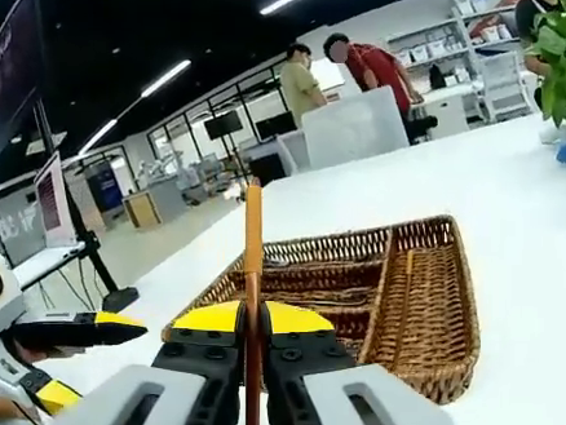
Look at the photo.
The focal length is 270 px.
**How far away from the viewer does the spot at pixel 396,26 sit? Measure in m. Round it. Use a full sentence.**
Along the camera's viewing axis, the spot at pixel 396,26 is 3.6 m out.

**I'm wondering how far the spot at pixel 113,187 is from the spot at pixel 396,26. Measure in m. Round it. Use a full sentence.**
As the crow flies, the spot at pixel 396,26 to the spot at pixel 113,187 is 6.2 m.

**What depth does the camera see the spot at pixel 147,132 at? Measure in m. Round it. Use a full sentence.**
The spot at pixel 147,132 has a depth from the camera of 4.9 m.

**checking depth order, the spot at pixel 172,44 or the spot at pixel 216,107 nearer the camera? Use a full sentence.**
From the camera's viewpoint, the closer of the spot at pixel 172,44 and the spot at pixel 216,107 is the spot at pixel 172,44.

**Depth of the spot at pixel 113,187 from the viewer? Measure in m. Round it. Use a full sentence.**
The depth of the spot at pixel 113,187 is 4.8 m.

